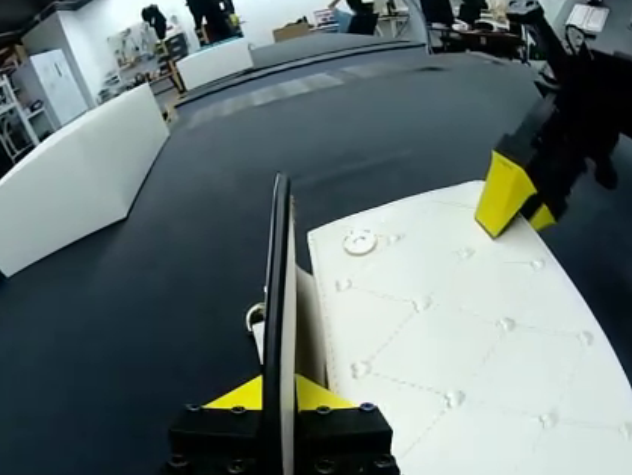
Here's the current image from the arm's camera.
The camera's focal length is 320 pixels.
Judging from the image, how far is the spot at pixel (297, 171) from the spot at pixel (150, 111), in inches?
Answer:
Roughly 17.6 inches.
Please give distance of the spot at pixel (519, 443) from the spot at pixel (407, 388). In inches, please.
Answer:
Roughly 2.3 inches.
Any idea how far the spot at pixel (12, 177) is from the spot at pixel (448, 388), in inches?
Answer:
Roughly 21.2 inches.
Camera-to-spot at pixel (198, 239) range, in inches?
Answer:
Roughly 12.5 inches.
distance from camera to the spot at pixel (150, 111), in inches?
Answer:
Roughly 23.6 inches.
